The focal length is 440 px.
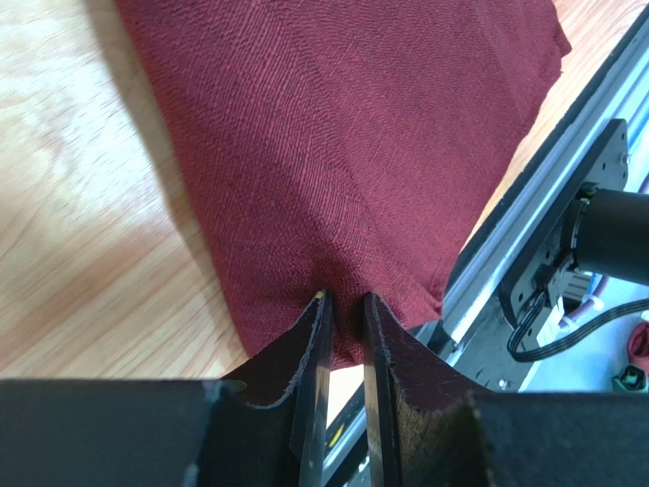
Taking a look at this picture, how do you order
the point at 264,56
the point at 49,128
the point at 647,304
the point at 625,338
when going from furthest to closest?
the point at 625,338 > the point at 647,304 > the point at 264,56 > the point at 49,128

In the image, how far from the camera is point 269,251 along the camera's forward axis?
0.485 feet

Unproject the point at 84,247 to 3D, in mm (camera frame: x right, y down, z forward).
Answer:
(-64, 1, 122)

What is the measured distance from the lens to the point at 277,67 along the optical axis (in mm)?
134

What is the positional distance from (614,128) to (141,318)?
366mm

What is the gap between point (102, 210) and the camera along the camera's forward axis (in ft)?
0.40

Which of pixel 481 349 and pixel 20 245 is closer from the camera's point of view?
pixel 20 245

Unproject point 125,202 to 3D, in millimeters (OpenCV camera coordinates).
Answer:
(-55, -11, 126)

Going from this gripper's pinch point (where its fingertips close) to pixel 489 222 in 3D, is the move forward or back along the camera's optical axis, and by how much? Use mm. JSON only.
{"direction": "forward", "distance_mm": 118}

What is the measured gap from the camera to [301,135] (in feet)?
0.47

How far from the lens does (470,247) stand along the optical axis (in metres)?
0.27

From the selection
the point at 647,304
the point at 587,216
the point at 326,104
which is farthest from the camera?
the point at 587,216

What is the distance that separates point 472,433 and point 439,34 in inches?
7.65

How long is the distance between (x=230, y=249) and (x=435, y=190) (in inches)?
4.44

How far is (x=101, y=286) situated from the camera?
0.416 feet

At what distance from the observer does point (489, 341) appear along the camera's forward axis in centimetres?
28.2

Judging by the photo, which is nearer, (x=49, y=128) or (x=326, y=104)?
(x=49, y=128)

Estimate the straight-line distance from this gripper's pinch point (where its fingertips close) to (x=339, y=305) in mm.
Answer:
9

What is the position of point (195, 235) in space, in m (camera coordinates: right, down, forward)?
(-0.041, -0.002, 0.142)

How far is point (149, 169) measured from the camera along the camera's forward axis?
12.8 cm

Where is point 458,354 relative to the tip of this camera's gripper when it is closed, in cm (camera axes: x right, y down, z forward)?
(7.4, 4.8, 11.5)

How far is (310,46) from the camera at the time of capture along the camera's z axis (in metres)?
0.15

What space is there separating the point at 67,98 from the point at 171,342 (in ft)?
0.25

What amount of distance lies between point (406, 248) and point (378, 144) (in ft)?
0.17

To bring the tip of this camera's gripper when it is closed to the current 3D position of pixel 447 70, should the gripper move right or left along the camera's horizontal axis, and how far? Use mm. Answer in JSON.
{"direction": "right", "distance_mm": 49}

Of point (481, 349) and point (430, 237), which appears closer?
point (430, 237)

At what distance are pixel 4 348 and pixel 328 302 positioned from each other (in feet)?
0.28
